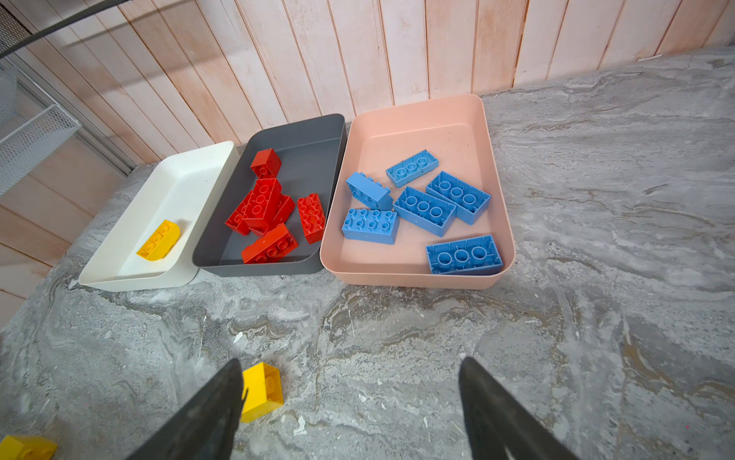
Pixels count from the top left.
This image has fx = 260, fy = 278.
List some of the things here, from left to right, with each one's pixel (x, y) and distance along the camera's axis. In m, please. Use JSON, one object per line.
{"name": "yellow toy brick", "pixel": [159, 243], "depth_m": 0.402}
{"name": "white plastic tray", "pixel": [185, 189], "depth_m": 0.515}
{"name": "red toy brick", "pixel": [235, 222], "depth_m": 0.380}
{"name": "red toy brick", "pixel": [261, 208], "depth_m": 0.339}
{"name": "yellow toy brick", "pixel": [262, 384], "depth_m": 0.227}
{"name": "red toy brick", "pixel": [266, 164], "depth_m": 0.424}
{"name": "red toy brick", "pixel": [278, 242], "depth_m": 0.327}
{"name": "red toy brick", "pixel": [286, 205], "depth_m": 0.364}
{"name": "dark gray plastic tray", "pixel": [311, 152], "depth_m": 0.463}
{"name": "red toy brick", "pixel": [312, 216], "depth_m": 0.344}
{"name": "blue toy brick", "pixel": [371, 193], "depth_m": 0.318}
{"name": "blue toy brick", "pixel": [375, 226], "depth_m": 0.298}
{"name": "blue toy brick", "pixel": [409, 169], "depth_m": 0.345}
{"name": "blue toy brick", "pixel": [435, 215], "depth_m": 0.294}
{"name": "pink plastic tray", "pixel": [454, 129], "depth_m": 0.389}
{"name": "blue toy brick", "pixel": [471, 201], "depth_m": 0.289}
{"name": "blue toy brick", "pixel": [479, 255], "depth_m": 0.256}

